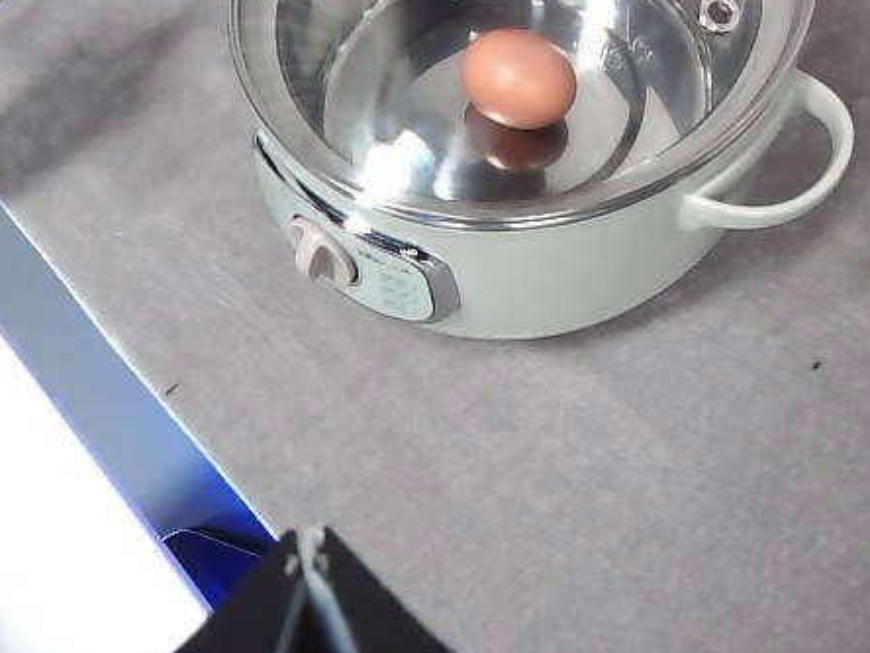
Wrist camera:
After trading the spots of the egg at column 518, row 79 and the lid, which way would the lid have moved in the picture, left or right? left
If someone who confuses left with right were asked to point at the object on the right here, which would they point at, the egg at column 518, row 79 or the lid? the egg
